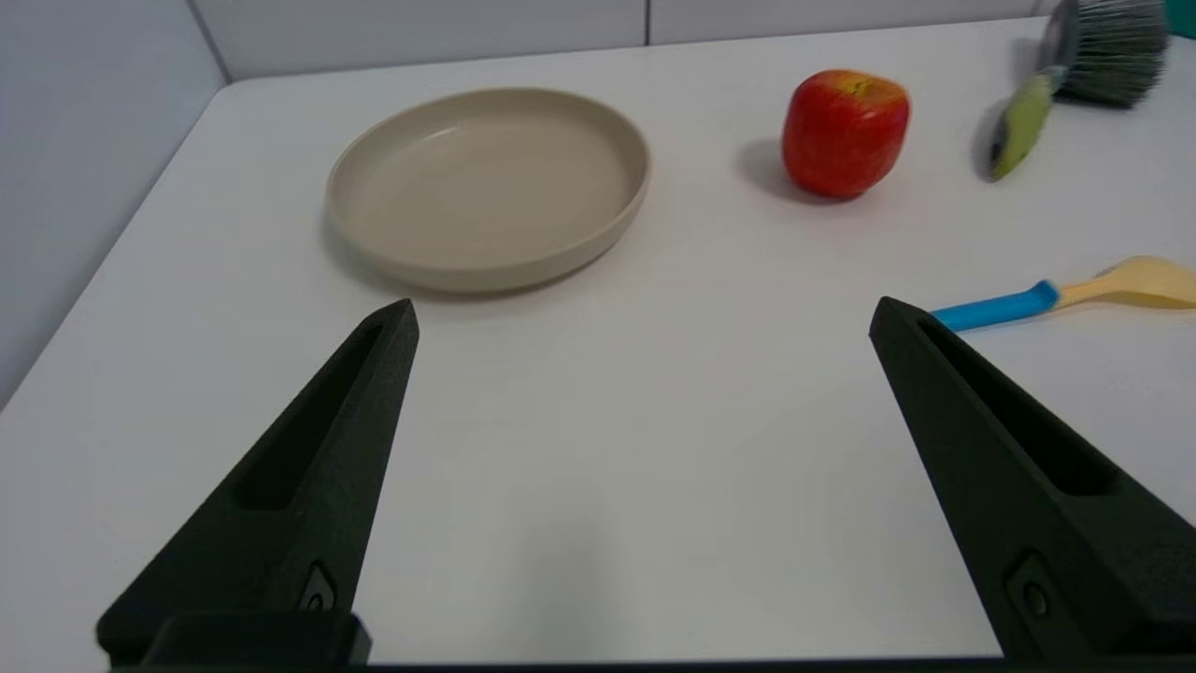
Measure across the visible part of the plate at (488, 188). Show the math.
Real size ≈ 20.5 cm
Opposite edges: (326, 203), (647, 178)
Size in the image = √((647 − 326)² + (203 − 178)²) = 322 px
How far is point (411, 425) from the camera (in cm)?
29.7
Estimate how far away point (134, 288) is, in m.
0.38
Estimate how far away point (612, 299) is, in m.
0.35
